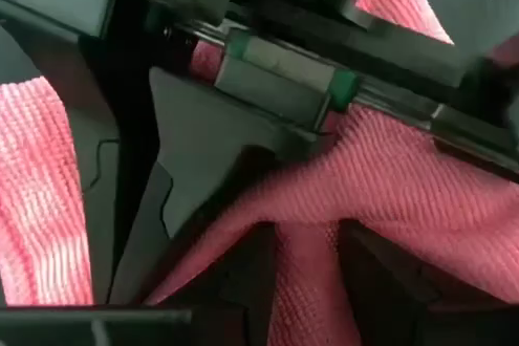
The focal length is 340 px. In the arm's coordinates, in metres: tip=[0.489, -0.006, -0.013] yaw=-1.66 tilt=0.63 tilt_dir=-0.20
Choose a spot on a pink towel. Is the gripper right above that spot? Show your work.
Pink towel: at (501, 235)
Where the gripper would land: (308, 236)
Offset right in the picture ≈ 0.055 m
Offset up in the picture ≈ -0.001 m
Picture right, in the arm's axes = (cos(yaw), sin(yaw)) = (cos(-1.66), sin(-1.66)) = (-0.089, -0.996)
Picture up, in the arm's axes = (-sin(yaw), cos(yaw)) = (0.996, -0.089)
Move = offset right · picture right + offset up · picture up = 0.055 · (-0.089, -0.996) + (-0.001) · (0.996, -0.089) = (-0.006, -0.055) m
Goal = tip + move = (0.489, -0.006) + (-0.006, -0.055) = (0.483, -0.061) m
Distance to move = √((-0.006)² + (-0.055)²) = 0.055 m
Lined up (within 0.02 m)? 0.055 ≥ 0.02, so no
